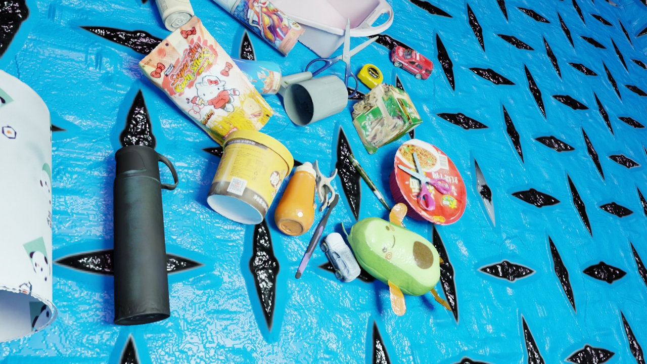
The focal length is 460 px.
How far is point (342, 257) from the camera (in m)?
0.797
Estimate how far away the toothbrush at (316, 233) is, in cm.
82.4
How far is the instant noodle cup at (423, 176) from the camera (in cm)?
97.6
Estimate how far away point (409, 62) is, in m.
1.153
